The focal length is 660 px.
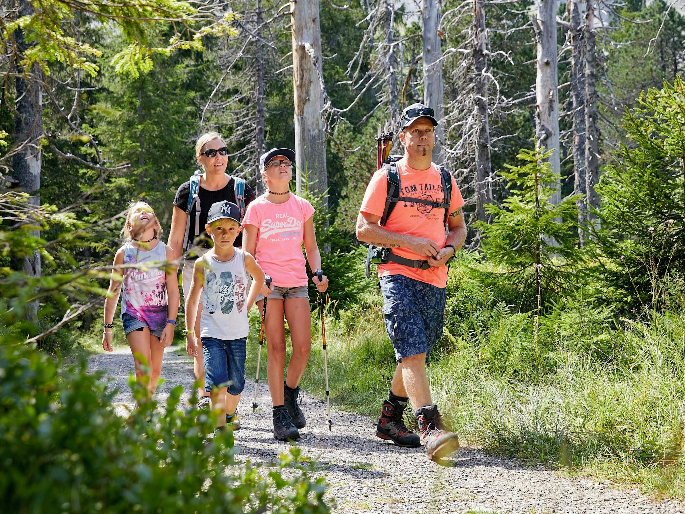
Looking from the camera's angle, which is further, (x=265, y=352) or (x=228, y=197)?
(x=265, y=352)

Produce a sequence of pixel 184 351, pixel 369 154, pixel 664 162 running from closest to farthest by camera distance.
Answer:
pixel 664 162 < pixel 184 351 < pixel 369 154

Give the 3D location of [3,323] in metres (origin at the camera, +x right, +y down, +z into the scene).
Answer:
(-1.89, 0.37, 3.68)

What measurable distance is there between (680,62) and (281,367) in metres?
34.5

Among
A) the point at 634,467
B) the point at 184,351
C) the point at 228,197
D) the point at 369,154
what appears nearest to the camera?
the point at 634,467

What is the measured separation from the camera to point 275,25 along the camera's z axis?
26.5 metres

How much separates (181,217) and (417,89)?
19.0 m

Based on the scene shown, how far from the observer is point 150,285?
211 inches

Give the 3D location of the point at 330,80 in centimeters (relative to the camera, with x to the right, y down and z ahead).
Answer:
(-61, -909, 3391)

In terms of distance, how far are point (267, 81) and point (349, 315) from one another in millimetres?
21194

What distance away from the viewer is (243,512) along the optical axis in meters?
2.23

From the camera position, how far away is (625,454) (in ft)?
14.1

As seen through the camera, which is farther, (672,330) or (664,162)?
(664,162)

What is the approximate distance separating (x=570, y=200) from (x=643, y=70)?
31.1 metres

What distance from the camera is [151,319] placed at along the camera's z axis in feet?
17.6

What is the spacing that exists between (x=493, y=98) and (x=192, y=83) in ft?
56.1

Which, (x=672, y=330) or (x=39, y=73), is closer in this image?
(x=672, y=330)

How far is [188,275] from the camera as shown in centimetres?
587

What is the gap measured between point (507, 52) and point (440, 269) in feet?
81.2

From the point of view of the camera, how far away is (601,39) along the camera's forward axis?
22.6 meters

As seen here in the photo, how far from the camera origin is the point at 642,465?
4113mm

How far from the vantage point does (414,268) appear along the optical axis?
5055mm

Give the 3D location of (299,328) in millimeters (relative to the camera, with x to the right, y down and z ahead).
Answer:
(-360, 603, 5578)
